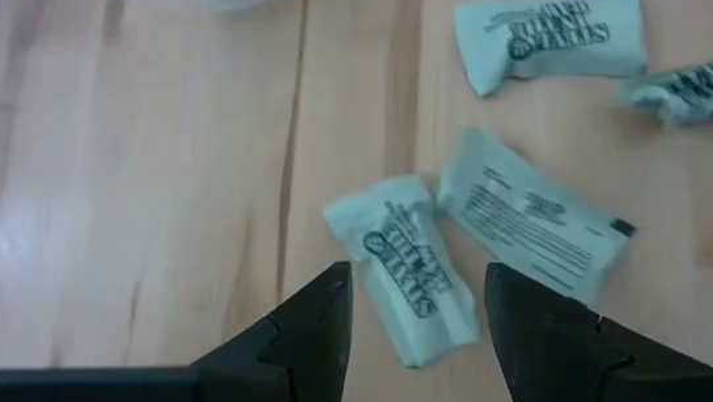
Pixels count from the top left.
**Question:** Relative to the camera, is the spot at column 268, row 365 nearer than the spot at column 436, row 8? Return a boolean.
**Answer:** True

**Question:** Can you measure the spot at column 436, row 8 to the spot at column 166, row 11?
**Answer:** ~4.2 inches.

**Question:** What's the depth of the spot at column 615, row 355 in this frame?
**Answer:** ~2.3 inches.

**Question:** Distance from camera: which is greater, the spot at column 356, row 32 or the spot at column 325, row 330?
**Answer:** The spot at column 356, row 32.

**Question:** The spot at column 152, row 87 — depth?
**Answer:** ~6.7 inches.

**Question:** How far back from the lens is the spot at column 166, row 11?
**Answer:** ~6.9 inches.

